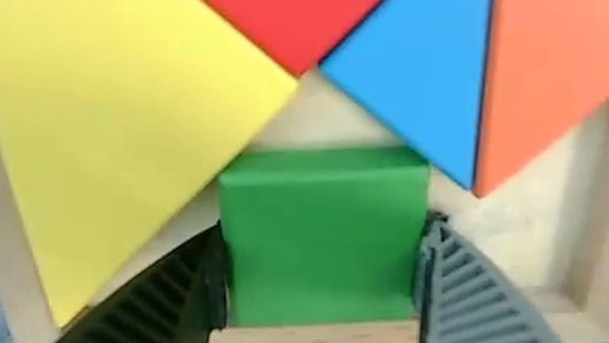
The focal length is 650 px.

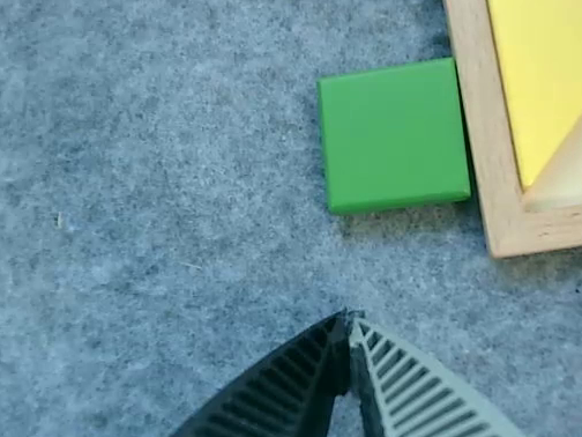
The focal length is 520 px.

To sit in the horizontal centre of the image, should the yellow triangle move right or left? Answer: Left.
